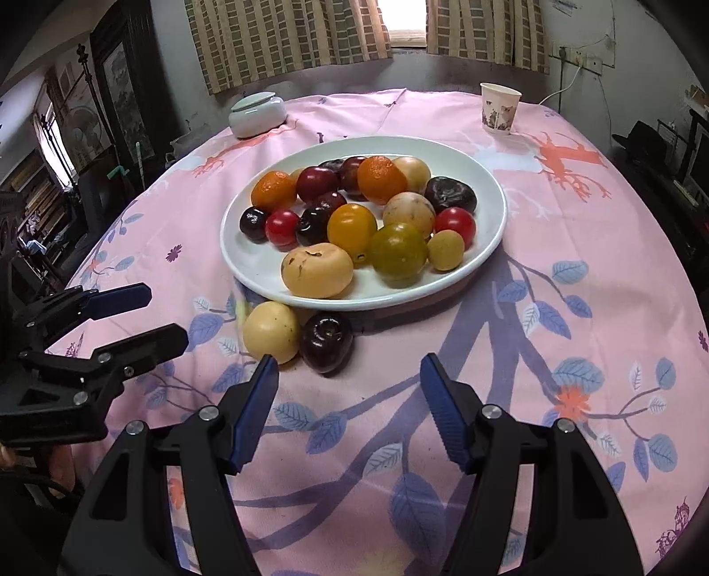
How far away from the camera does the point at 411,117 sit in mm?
427

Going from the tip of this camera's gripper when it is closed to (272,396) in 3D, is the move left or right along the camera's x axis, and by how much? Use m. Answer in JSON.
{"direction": "left", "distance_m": 0.035}

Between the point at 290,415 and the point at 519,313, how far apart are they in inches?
6.40

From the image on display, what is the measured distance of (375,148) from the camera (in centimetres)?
29.9

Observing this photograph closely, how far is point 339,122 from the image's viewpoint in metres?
0.463

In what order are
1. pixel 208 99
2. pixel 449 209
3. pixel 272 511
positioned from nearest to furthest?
pixel 272 511 < pixel 449 209 < pixel 208 99

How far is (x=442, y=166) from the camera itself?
0.862 ft

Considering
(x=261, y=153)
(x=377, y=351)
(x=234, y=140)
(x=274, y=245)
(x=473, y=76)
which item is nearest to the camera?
(x=377, y=351)

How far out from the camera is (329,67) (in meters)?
0.899

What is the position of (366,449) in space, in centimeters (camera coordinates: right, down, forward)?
(0.8, 8.5, 12.7)

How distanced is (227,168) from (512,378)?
0.488 metres

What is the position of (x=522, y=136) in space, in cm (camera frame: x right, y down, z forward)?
(28.6, -25.6, 33.5)

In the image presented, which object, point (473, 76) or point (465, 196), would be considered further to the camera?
point (473, 76)

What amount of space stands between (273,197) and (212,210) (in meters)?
0.141

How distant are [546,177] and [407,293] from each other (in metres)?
0.273

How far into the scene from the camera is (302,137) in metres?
0.431

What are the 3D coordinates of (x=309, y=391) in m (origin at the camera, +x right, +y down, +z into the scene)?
(-0.025, 0.061, 0.154)

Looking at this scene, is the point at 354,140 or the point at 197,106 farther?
the point at 197,106

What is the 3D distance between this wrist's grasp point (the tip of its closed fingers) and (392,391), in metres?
0.036

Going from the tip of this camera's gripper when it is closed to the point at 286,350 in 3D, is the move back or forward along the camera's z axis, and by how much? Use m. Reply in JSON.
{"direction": "forward", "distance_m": 0.019}

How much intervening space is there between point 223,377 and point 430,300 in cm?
15.1

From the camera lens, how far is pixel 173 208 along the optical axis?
1.152ft

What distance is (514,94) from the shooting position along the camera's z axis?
288mm

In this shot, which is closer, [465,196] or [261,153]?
[465,196]

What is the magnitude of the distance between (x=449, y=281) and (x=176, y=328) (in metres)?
0.150

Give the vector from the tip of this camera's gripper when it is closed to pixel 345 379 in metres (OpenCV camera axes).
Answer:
(-0.004, 0.016, 0.026)

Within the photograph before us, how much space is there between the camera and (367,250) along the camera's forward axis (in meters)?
0.184
